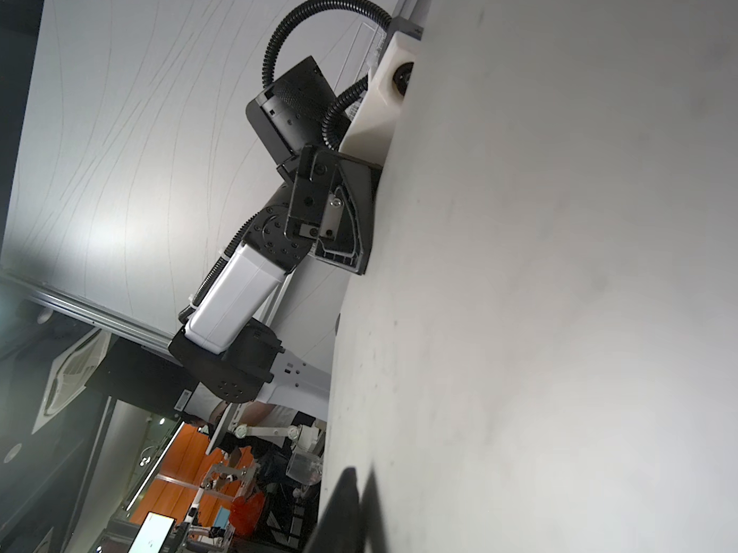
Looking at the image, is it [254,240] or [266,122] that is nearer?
[266,122]

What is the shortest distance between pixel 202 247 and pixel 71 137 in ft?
0.966

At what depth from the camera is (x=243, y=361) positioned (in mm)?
452

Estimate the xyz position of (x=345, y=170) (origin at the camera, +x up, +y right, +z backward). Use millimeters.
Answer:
(60, -13, -220)

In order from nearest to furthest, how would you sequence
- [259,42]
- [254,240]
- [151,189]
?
[254,240] < [259,42] < [151,189]

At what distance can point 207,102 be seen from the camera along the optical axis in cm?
68.6

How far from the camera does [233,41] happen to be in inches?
25.47

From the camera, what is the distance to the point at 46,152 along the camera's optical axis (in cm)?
73.7

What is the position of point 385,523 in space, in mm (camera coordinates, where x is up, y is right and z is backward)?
(-51, 4, -79)

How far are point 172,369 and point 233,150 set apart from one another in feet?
1.772

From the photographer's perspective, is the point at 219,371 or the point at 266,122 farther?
the point at 219,371

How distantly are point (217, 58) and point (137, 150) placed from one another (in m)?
0.233

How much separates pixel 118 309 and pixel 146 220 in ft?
0.722

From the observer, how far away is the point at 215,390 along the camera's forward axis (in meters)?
0.460

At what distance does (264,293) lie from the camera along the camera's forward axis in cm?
39.2

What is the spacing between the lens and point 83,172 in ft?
2.448

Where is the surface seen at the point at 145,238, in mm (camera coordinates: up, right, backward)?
(74, -470, -787)

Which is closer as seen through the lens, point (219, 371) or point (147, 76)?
point (219, 371)

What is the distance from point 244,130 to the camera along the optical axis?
27.50 inches

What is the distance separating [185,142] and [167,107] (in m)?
0.061

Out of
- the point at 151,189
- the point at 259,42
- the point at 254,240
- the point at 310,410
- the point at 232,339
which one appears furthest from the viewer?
the point at 151,189

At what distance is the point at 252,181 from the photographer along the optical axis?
727 mm

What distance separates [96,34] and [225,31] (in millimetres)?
225
